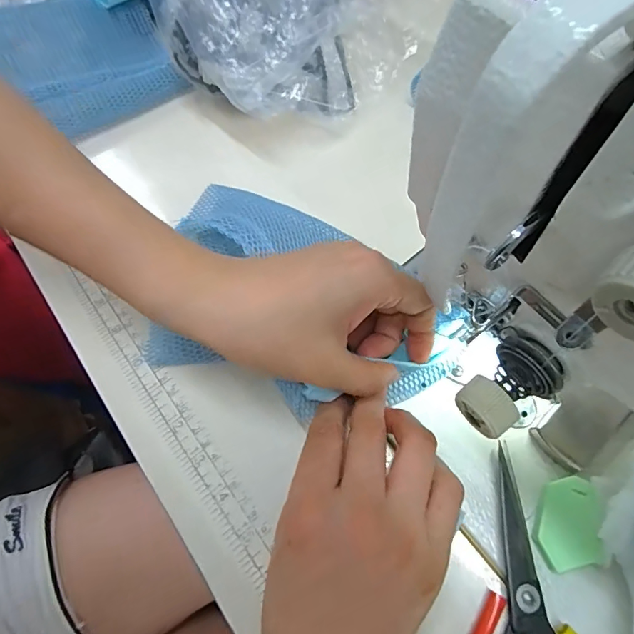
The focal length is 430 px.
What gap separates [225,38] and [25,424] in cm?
63.8

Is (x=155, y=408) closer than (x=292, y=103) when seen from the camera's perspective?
Yes

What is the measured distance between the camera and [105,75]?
37.7 centimetres

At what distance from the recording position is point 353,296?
20.5 centimetres

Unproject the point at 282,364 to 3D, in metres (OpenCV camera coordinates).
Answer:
(-0.015, 0.021, 0.213)

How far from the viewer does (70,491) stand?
0.425 m

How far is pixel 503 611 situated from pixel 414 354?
13.3 centimetres

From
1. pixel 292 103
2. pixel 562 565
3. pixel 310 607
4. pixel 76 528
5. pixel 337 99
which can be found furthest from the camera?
pixel 76 528

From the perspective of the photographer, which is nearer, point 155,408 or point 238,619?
point 238,619

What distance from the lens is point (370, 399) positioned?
24.2 cm

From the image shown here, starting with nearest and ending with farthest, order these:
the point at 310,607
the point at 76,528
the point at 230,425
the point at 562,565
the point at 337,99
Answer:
the point at 310,607
the point at 562,565
the point at 230,425
the point at 337,99
the point at 76,528

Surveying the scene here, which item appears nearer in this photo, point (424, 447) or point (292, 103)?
point (424, 447)

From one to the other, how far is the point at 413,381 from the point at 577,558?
4.79 inches

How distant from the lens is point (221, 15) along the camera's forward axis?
0.960 feet

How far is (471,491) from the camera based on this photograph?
9.74 inches

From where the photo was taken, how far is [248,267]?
209 mm

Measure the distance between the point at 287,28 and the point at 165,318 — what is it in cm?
22.1

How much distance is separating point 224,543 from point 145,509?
203 millimetres

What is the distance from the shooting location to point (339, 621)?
18.9 centimetres

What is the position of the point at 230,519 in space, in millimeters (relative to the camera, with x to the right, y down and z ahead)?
(-46, 112, 257)

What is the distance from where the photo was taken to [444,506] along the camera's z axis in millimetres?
199

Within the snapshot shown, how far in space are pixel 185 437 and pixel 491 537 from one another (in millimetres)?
184

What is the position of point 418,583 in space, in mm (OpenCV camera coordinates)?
(45, 113, 191)
